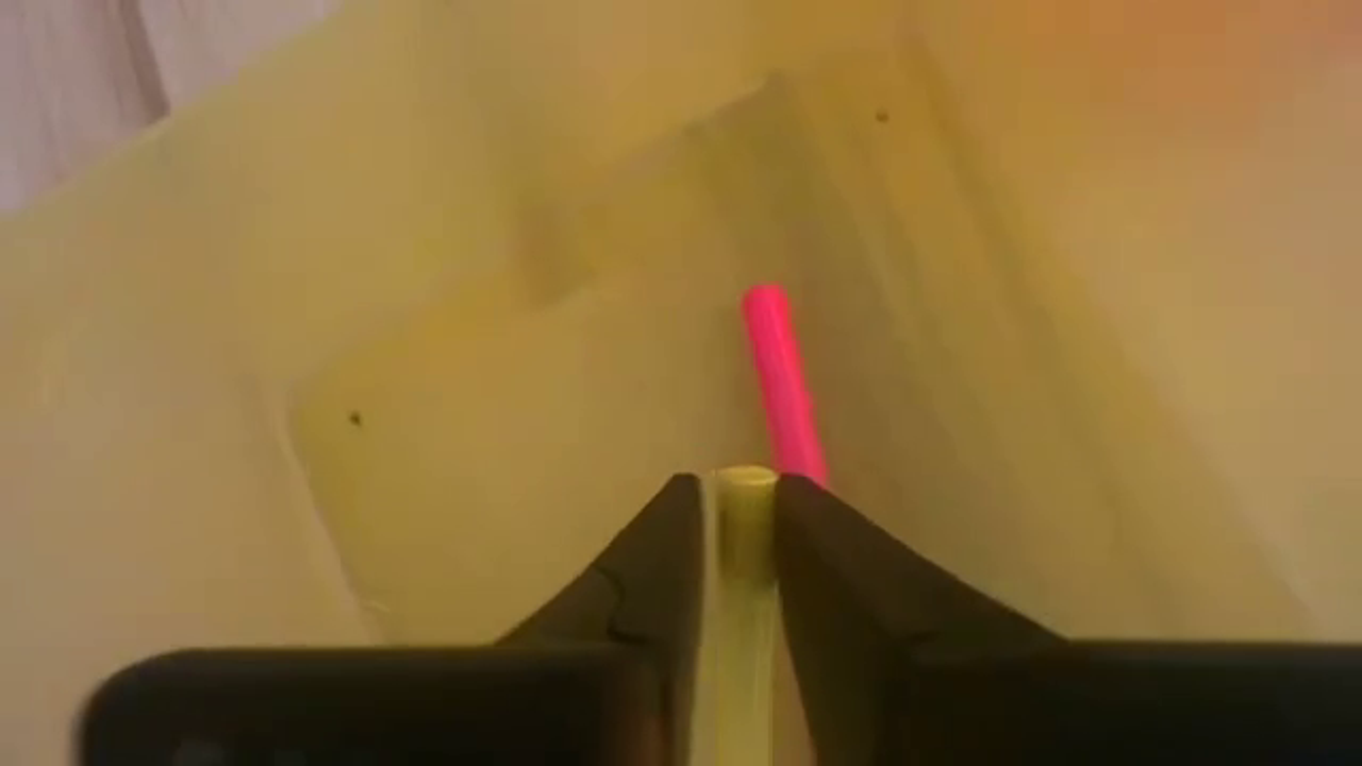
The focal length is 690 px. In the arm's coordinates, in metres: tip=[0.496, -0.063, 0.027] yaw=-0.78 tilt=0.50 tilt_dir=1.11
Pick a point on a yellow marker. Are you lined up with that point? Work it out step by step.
Yellow marker: at (741, 511)
Going straight down, the gripper lands at: (741, 503)
Offset right in the picture ≈ 0.000 m
Offset up in the picture ≈ -0.001 m
Picture right, in the arm's axes = (cos(yaw), sin(yaw)) = (cos(-0.78), sin(-0.78)) = (0.711, -0.703)
Picture up, in the arm's axes = (-sin(yaw), cos(yaw)) = (0.703, 0.711)
Move = offset right × picture right + offset up × picture up = 0.000 × (0.711, -0.703) + (-0.001) × (0.703, 0.711) = (-0.001, -0.001) m
Goal = tip + move = (0.496, -0.063) + (-0.001, -0.001) = (0.495, -0.064) m
Length of the move = √((-0.001)² + (-0.001)²) = 0.001 m
Lined up (within 0.02 m)? 0.001 < 0.02, so yes
